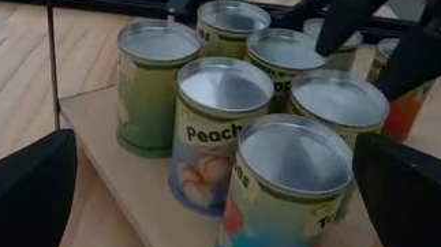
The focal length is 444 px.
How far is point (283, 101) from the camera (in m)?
0.35
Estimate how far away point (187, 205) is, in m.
0.34
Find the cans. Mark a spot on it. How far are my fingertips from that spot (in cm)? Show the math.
Where the fingertips would meet: pixel (227, 155), depth ≈ 11.0 cm
Cans: pixel (217, 122), depth ≈ 29.3 cm
Forward = object depth − fingertip depth = 29.3 − 11.0 = 18.3 cm
Right of the fingertips ≈ 1.1 cm
Down from the fingertips ≈ 1.0 cm
Total distance = √(forward² + right² + down²) = √(18.3² + 1.1² + 1.0²) = 18.4 cm
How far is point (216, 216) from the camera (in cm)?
33.6
